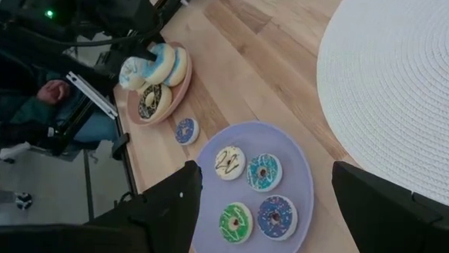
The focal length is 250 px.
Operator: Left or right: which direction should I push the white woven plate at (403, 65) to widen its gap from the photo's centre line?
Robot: right
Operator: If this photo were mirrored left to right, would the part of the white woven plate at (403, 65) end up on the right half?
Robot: no
